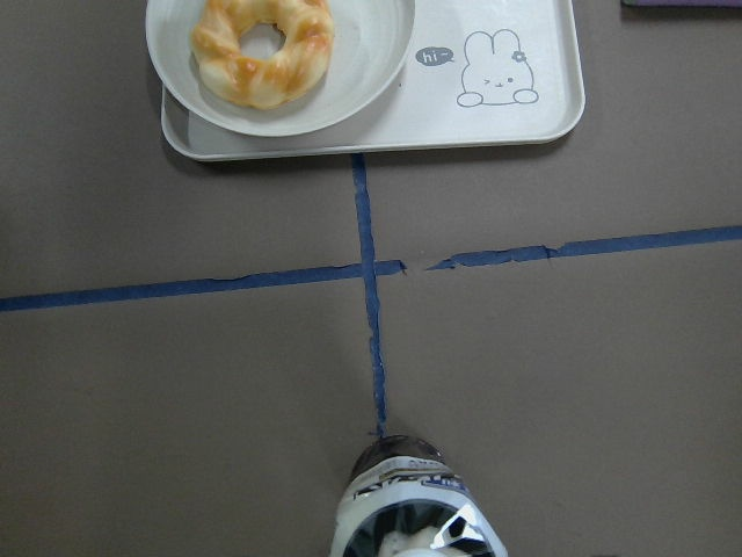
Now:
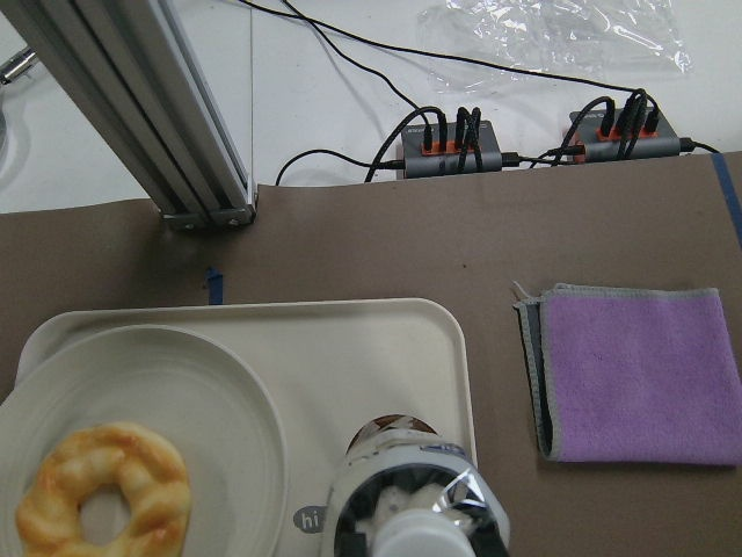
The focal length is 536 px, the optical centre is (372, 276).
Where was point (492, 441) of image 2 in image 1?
[582, 0]
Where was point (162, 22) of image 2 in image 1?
out of view
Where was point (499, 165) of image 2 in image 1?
out of view
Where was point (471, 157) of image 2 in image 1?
out of view
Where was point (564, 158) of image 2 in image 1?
out of view
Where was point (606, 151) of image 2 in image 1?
out of view
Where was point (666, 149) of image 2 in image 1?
out of view
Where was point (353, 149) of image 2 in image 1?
out of view
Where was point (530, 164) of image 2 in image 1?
out of view
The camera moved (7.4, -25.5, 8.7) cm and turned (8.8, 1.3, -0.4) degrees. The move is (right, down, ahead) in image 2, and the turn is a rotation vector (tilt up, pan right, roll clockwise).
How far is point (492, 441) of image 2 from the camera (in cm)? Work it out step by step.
Match in image 1: (582, 0)
Lens distortion: small
Corrected for the turn = (582, 0) rotated by (-8.8, -1.3, 0.4) degrees = (557, 100)
Disparity in y = 100 − 441 = -341 px
Pixels from centre = 100 − 276 = -176 px
Depth = (focal length × move down − pixels from centre × move ahead) ÷ disparity = (536 × (-25.5) − (-176) × 8.7) ÷ (-341) = (-13668 − (-1531.2)) ÷ (-341) = -12136.8 ÷ (-341) = 35.6 cm
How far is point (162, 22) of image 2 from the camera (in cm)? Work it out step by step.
Match in image 1: out of view, so can't triangulate
Depth by eye ≈ 23.6 cm
